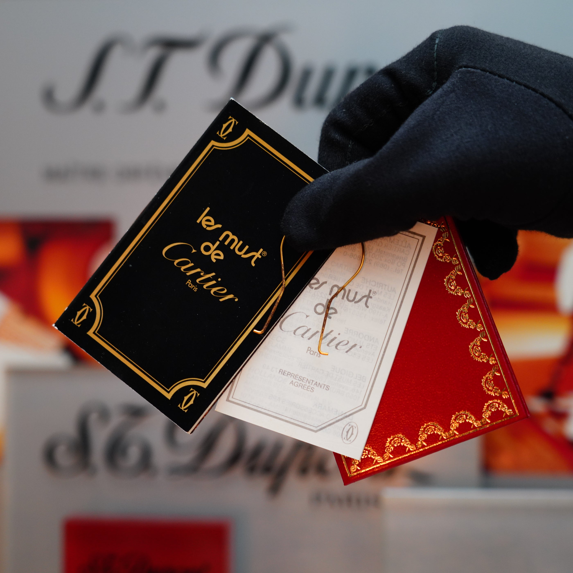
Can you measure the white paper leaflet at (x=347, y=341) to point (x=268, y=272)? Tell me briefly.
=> Approximately 1.3 in.
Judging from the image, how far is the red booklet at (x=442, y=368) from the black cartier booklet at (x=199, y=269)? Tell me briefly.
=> That's roughly 3.3 in.
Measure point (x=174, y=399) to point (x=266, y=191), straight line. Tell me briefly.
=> Around 2.8 in.
